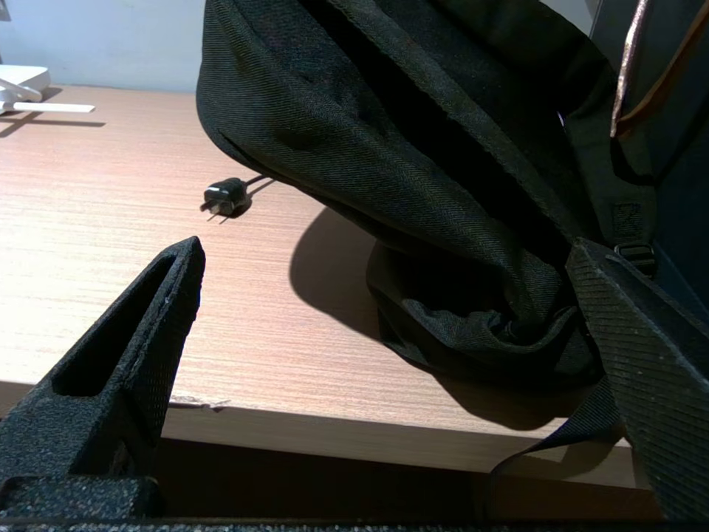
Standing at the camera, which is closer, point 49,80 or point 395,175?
point 395,175

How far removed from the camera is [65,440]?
6.7 centimetres

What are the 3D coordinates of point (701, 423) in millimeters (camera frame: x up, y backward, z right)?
(-24, -73, 54)

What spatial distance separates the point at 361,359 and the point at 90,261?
227mm

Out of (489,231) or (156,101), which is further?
(156,101)

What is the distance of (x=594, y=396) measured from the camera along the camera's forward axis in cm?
23.0

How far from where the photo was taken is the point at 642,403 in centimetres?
8.8

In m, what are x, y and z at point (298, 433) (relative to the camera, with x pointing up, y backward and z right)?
(-0.095, -0.270, -0.032)

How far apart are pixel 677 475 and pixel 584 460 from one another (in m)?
0.20

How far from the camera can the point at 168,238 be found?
39.3 centimetres

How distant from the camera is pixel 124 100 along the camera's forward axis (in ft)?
2.17

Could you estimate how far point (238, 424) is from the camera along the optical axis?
270mm

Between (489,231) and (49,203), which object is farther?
(49,203)

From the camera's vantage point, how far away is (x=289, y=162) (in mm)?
205

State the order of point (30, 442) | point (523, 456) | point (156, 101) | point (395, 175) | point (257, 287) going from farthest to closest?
point (156, 101) → point (257, 287) → point (523, 456) → point (395, 175) → point (30, 442)

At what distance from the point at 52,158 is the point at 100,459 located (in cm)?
54.2

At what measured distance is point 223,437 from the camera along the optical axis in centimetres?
27.8

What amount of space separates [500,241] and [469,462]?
0.14 m

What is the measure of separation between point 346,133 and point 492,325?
102mm

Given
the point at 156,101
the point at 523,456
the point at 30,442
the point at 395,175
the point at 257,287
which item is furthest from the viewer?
the point at 156,101

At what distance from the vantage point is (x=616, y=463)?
10.01 inches

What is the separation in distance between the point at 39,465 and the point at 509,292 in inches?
6.84

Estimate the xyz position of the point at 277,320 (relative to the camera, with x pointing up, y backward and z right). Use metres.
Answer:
(-0.036, -0.319, -0.051)
